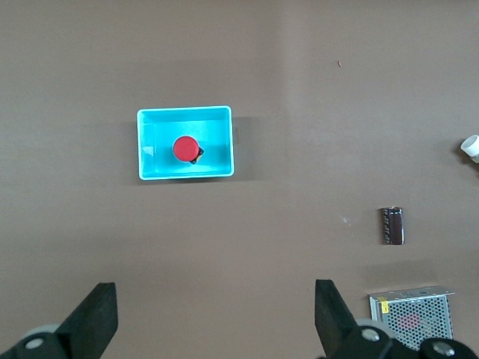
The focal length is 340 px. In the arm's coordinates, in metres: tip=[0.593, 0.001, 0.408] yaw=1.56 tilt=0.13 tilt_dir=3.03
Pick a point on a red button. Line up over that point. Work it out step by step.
Red button: pixel (185, 149)
Spot straight below the gripper: (231, 207)
Offset right in the picture ≈ -0.066 m
Offset up in the picture ≈ 0.096 m
Picture right, in the arm's axes = (cos(yaw), sin(yaw)) = (cos(1.56), sin(1.56)) = (0.011, 1.000)
Picture up, in the arm's axes = (-sin(yaw), cos(yaw)) = (-1.000, 0.011)
Move = offset right × picture right + offset up × picture up = -0.066 × (0.011, 1.000) + 0.096 × (-1.000, 0.011) = (-0.097, -0.065) m
Goal = tip + move = (0.593, 0.001) + (-0.097, -0.065) = (0.496, -0.064) m
Length of the move = √((-0.097)² + (-0.065)²) = 0.117 m
Lined up before moving (within 0.02 m)? 0.117 ≥ 0.02, so no
